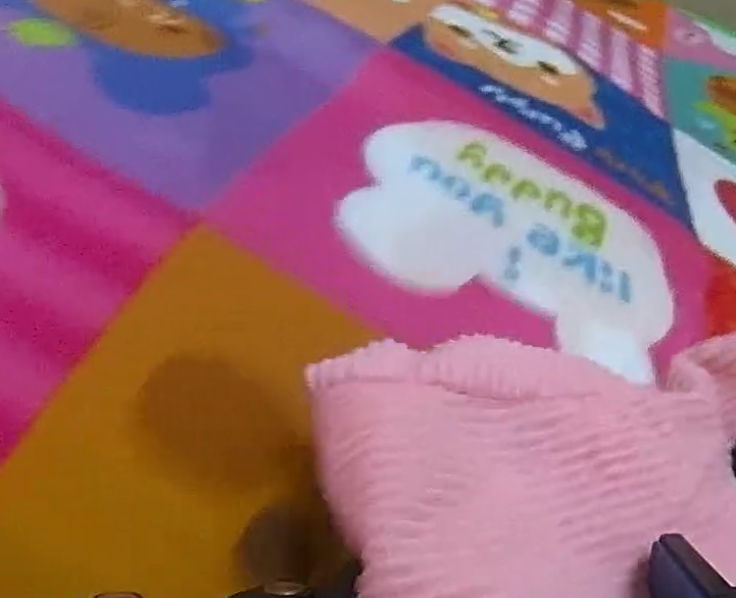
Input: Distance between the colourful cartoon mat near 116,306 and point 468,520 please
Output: 3.9 inches
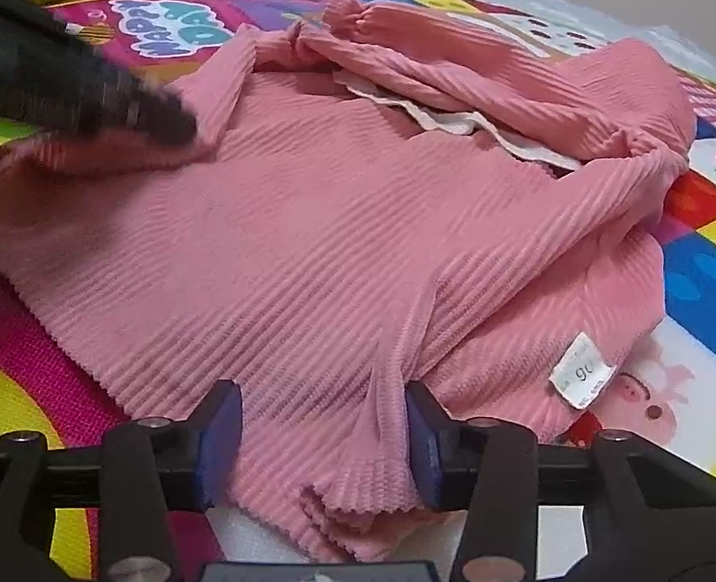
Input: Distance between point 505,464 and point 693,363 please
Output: 6.5 inches
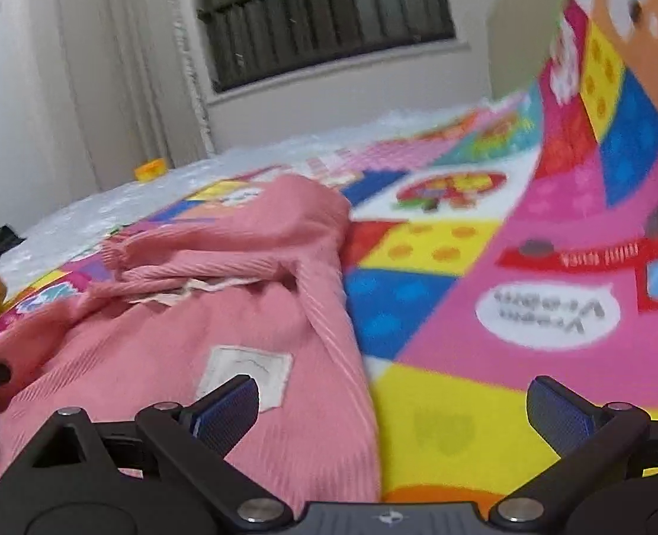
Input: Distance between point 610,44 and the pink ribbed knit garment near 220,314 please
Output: 15.4 inches
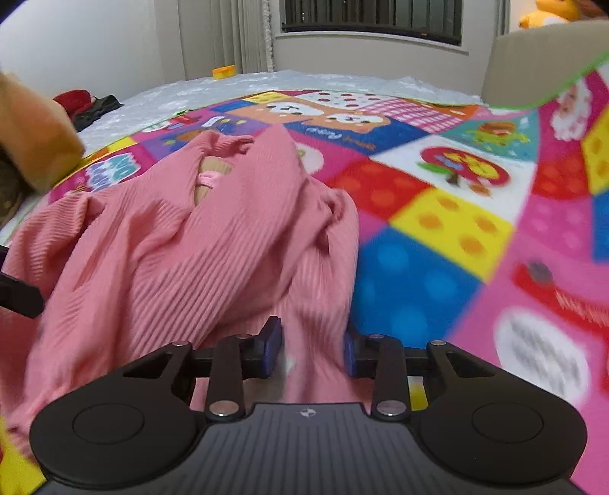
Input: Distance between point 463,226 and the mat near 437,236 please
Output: 1.3 inches
